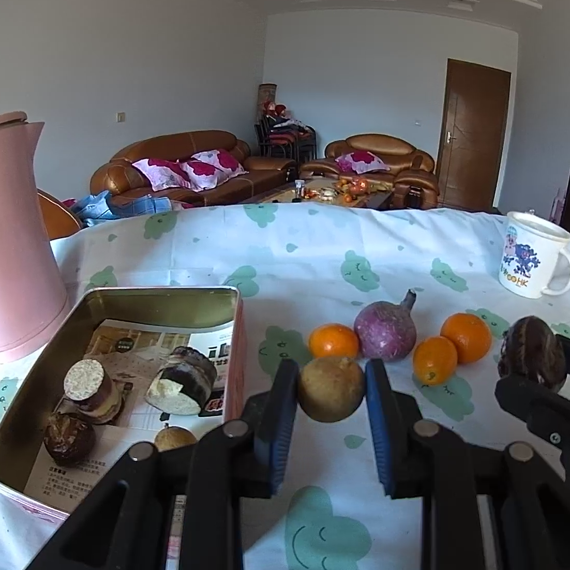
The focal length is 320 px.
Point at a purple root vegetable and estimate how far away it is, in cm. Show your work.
Pixel: (385, 328)
Edge pixels: (381, 301), (400, 358)
Span in the image = √((400 - 381)² + (358 - 301)²) = 60 px
Physical span ≈ 4.7 cm
Distance = focal length × physical span / span in the image = 320 × 4.7 / 60 = 25.1 cm
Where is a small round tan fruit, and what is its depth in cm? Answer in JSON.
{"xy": [330, 388], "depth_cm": 10.4}
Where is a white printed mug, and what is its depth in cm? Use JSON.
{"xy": [534, 241], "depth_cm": 33.3}
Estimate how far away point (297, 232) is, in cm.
39.1
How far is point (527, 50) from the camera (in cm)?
246.0
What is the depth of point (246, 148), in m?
3.530
